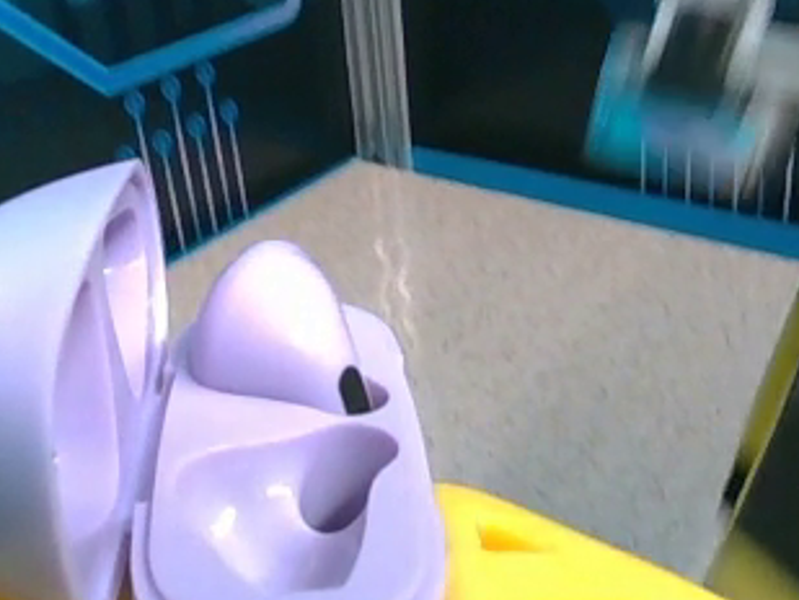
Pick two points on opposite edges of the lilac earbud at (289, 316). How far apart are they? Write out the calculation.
Real span ≈ 1.2 cm
Edge pixels: (274, 396), (302, 254)
Span in pixels = √((302 − 274)² + (396 − 254)²) = 145 px
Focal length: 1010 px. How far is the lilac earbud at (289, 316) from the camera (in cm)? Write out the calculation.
Distance = focal length × real span / span in pixels = 1010 × 1.2 / 145 = 8.4 cm
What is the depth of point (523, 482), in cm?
51.4
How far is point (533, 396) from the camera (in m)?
0.578
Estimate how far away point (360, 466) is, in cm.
7.3
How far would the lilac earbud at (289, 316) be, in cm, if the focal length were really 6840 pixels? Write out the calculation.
Distance = focal length × real span / span in pixels = 6840 × 1.2 / 145 = 56.6 cm
